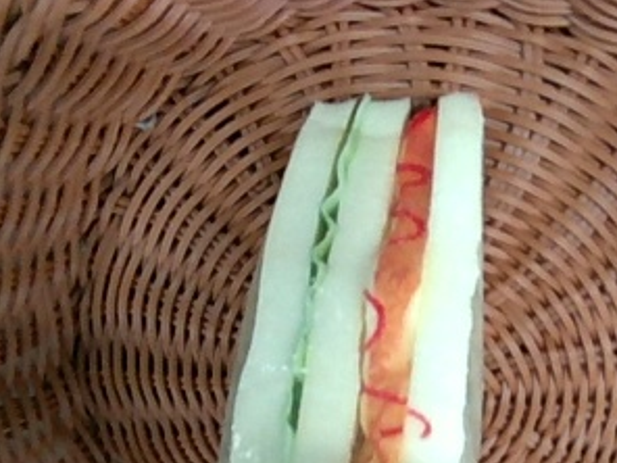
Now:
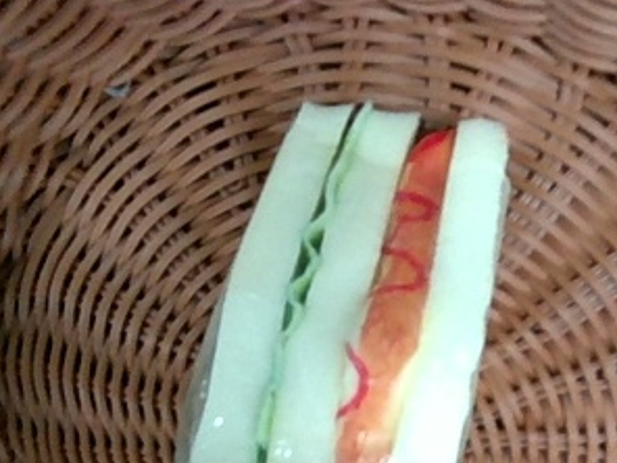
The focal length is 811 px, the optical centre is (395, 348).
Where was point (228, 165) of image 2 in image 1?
[251, 169]
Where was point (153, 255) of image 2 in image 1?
[200, 258]
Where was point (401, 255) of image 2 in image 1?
[404, 214]
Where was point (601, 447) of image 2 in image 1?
[615, 353]
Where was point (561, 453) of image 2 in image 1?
[582, 365]
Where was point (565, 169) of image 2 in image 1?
[539, 118]
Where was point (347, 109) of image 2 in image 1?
[350, 103]
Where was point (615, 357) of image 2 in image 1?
[613, 272]
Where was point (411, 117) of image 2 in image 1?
[404, 101]
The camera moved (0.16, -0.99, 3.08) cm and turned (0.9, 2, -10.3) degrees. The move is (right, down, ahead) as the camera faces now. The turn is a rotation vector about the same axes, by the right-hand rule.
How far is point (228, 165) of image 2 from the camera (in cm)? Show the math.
In image 1: (251, 169)
Lens distortion: small
Without the rotation = (251, 169) rotated by (-0.9, -2, 10.3) degrees = (256, 156)
Shift in x = 256 − 228 = 28 px
Pixels from centre = 256 − 395 = -139 px
Depth = (focal length × move right − pixels from centre × move ahead) / shift = (811 × 0.16 − (-139) × 3.08) / 28 = (129.76 − (-428.12)) / 28 = 557.88 / 28 = 19.9 cm
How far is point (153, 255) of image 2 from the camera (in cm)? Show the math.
In image 1: (200, 258)
Lens distortion: small
Without the rotation = (200, 258) rotated by (-0.9, -2, 10.3) degrees = (189, 234)
Shift in x = 189 − 153 = 36 px
Pixels from centre = 189 − 395 = -206 px
Depth = (focal length × move right − pixels from centre × move ahead) / shift = (811 × 0.16 − (-206) × 3.08) / 36 = (129.76 − (-634.48)) / 36 = 764.24 / 36 = 21.2 cm
